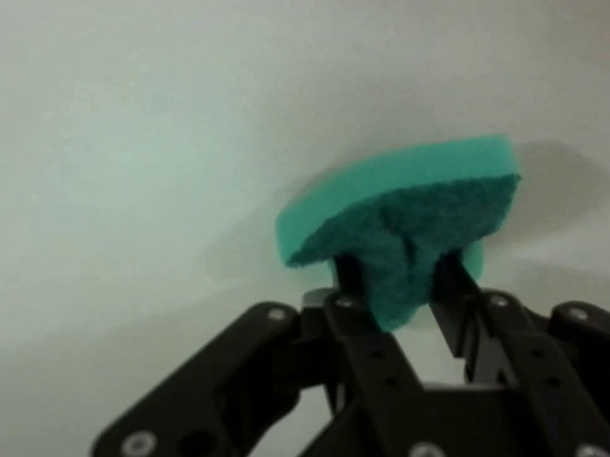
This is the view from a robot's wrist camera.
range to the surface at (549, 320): 12.4 centimetres
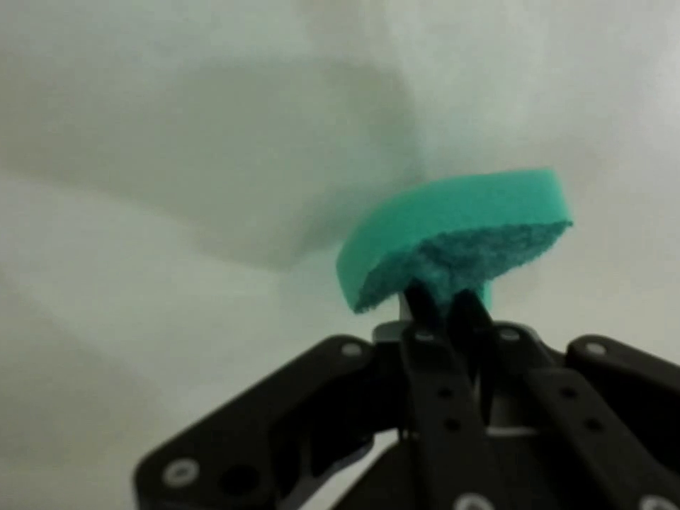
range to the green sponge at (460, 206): 13.3 centimetres
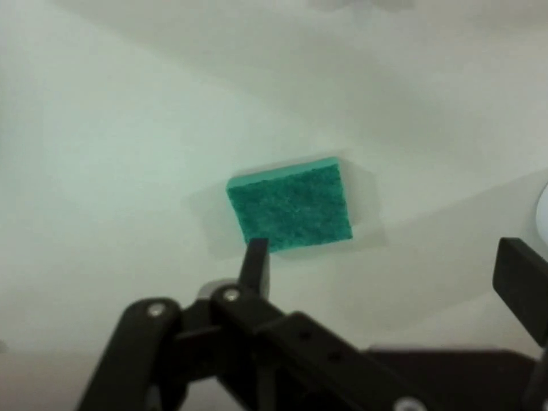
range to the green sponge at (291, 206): 30.8 centimetres
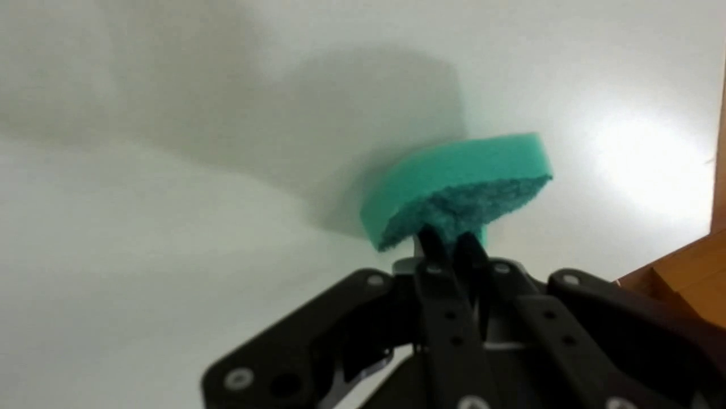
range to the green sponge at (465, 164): 13.3 centimetres
